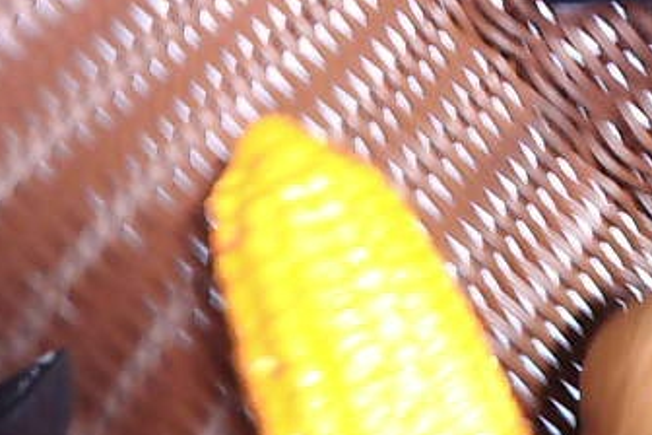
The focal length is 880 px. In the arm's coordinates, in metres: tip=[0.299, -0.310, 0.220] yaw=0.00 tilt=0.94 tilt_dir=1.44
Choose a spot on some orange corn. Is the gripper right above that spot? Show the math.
Orange corn: at (389, 432)
Where the gripper would land: (350, 429)
Gap right in the picture ≈ 0.007 m
Gap up in the picture ≈ -0.001 m
Picture right, in the arm's axes = (cos(yaw), sin(yaw)) = (cos(0.00), sin(0.00)) = (1.000, 0.000)
Picture up, in the arm's axes = (-sin(yaw), cos(yaw)) = (0.000, 1.000)
Move = gap right × picture right + gap up × picture up = 0.007 × (1.000, 0.000) + (-0.001) × (0.000, 1.000) = (0.007, -0.001) m
Goal = tip + move = (0.299, -0.310) + (0.007, -0.001) = (0.306, -0.311) m
Distance to move = √(0.007² + (-0.001)²) = 0.007 m
Lined up (within 0.02 m)? 0.007 < 0.02, so yes
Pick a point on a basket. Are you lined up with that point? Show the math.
Basket: at (125, 26)
Where the gripper would land: (350, 429)
Gap right in the picture ≈ -0.051 m
Gap up in the picture ≈ 0.090 m
Picture right, in the arm's axes = (cos(yaw), sin(yaw)) = (cos(0.00), sin(0.00)) = (1.000, 0.000)
Picture up, in the arm's axes = (-sin(yaw), cos(yaw)) = (0.000, 1.000)
Move = gap right × picture right + gap up × picture up = -0.051 × (1.000, 0.000) + 0.090 × (0.000, 1.000) = (-0.051, 0.090) m
Goal = tip + move = (0.299, -0.310) + (-0.051, 0.090) = (0.248, -0.220) m
Distance to move = √((-0.051)² + 0.090²) = 0.103 m
Lined up (within 0.02 m)? 0.103 ≥ 0.02, so no
